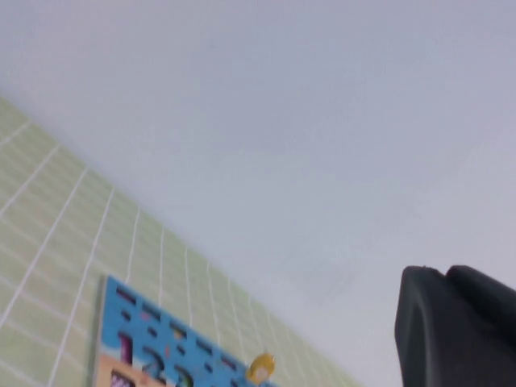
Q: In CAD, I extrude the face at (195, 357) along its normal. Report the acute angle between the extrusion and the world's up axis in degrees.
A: 0°.
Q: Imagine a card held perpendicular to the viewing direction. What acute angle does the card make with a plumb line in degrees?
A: 7°.
